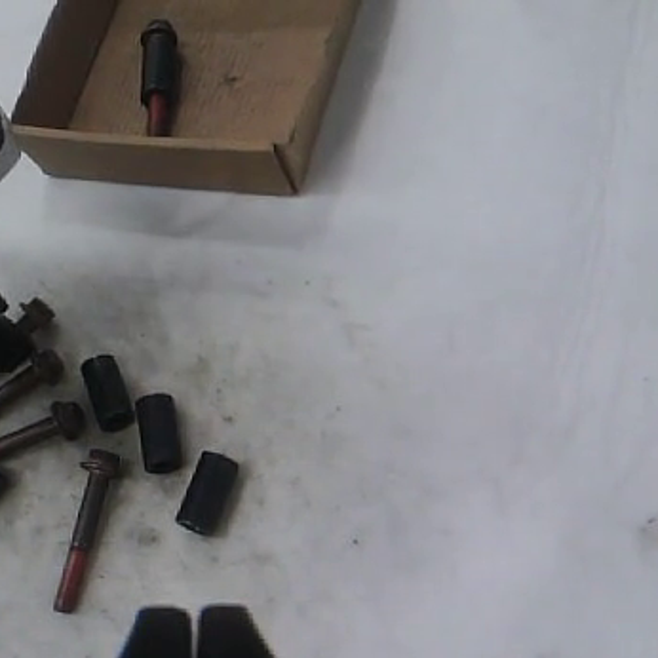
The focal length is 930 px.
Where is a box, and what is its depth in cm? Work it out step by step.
Pixel: (261, 58)
Endpoints: (21, 96), (328, 96)
Apparent span = 328 - 21 = 307 px
Real span ≈ 16.3 cm
Distance = focal length * real span / apparent span = 930 * 16.3 / 307 = 49.4 cm
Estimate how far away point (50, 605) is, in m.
0.422
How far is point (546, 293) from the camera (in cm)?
39.9
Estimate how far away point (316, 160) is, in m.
0.466
